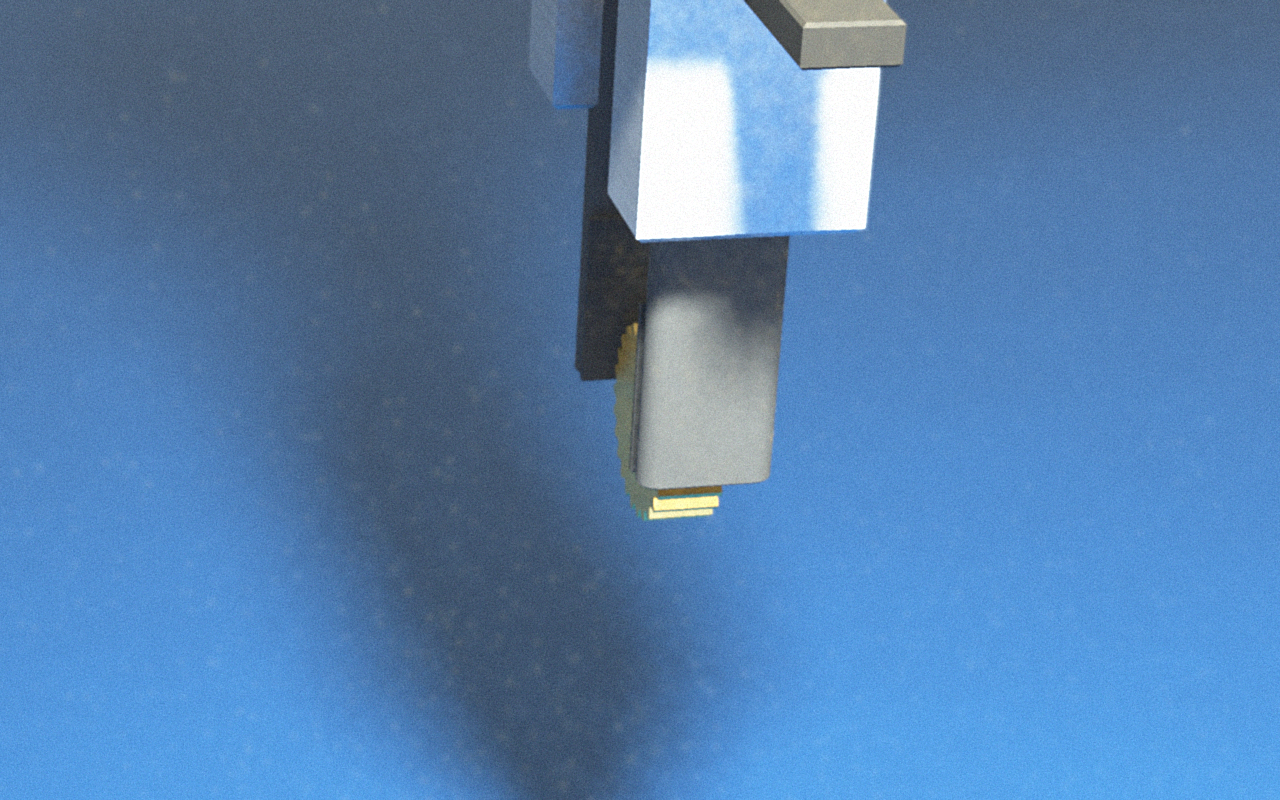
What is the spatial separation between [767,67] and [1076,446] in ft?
1.350

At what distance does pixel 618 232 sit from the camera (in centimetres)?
48.7

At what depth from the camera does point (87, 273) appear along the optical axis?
100.6 cm

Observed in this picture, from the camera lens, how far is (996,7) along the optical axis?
4.494ft

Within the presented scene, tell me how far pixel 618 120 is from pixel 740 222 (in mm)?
22

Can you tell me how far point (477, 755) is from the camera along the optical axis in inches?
25.74

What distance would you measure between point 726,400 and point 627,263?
37mm

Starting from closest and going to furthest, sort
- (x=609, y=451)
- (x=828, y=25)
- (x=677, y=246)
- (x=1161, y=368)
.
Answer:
(x=828, y=25)
(x=677, y=246)
(x=609, y=451)
(x=1161, y=368)

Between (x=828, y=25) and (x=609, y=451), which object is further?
(x=609, y=451)

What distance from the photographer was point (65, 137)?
1.183m

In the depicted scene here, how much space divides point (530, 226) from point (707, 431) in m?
0.588

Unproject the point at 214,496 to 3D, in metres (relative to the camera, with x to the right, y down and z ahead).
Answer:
(-0.104, 0.024, 0.806)

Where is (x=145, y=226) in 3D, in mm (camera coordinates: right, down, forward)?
(-159, -56, 1059)

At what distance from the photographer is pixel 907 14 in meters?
1.360

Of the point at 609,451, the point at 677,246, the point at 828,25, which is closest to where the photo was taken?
the point at 828,25

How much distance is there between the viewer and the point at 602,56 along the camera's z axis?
477 millimetres

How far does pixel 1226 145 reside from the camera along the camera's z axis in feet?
3.700

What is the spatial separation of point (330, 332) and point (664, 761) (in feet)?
1.043

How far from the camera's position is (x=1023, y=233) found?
102.4cm

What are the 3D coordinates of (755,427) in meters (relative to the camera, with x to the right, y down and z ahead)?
(0.016, 0.004, 0.465)

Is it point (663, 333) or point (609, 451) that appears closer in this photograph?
point (663, 333)

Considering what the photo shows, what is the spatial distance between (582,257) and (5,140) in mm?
726

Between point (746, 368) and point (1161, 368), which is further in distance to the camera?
point (1161, 368)
